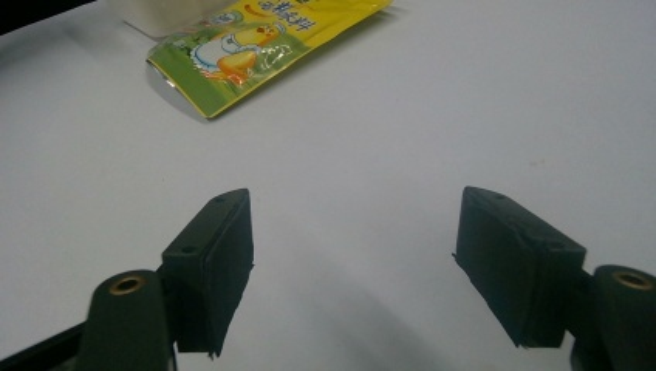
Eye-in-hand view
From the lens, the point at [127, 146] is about 23.8 cm away.
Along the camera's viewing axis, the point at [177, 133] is 23.8 cm out.
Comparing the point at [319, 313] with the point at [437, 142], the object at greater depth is the point at [437, 142].
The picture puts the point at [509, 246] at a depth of 7.5 cm.
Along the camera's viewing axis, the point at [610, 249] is 14.0 cm out.
